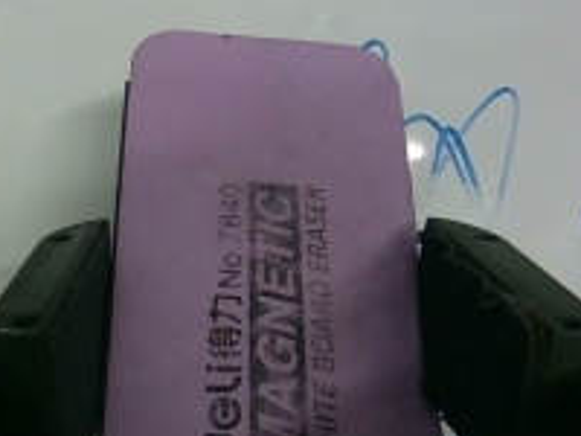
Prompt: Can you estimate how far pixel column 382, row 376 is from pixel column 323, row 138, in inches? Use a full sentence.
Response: distance from pixel column 323, row 138 to pixel column 382, row 376 is roughly 1.5in

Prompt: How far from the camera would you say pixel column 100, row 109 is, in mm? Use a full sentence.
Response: Pixel column 100, row 109 is at a depth of 141mm.

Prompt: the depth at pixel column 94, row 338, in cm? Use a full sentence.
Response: The range from the camera to pixel column 94, row 338 is 8.0cm.

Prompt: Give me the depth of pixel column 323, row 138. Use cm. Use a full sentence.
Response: In camera coordinates, pixel column 323, row 138 has a depth of 10.2cm.

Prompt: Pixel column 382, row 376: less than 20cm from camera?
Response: Yes

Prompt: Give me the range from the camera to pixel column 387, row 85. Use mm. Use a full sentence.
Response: The depth of pixel column 387, row 85 is 109mm.

